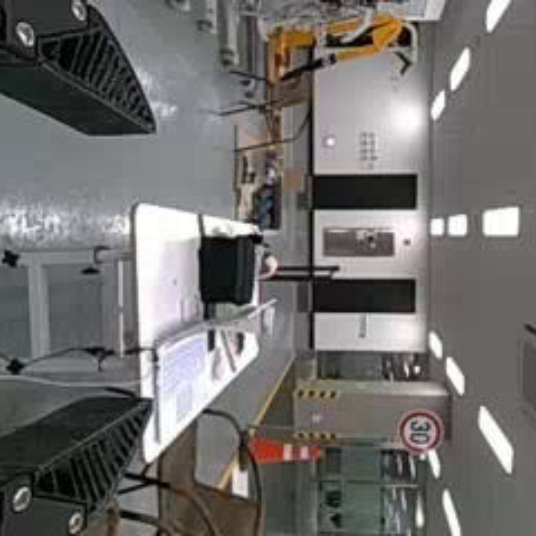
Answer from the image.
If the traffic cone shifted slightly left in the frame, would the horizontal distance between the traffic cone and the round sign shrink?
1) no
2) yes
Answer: 1) no
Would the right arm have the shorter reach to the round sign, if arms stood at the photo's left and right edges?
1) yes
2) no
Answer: 1) yes
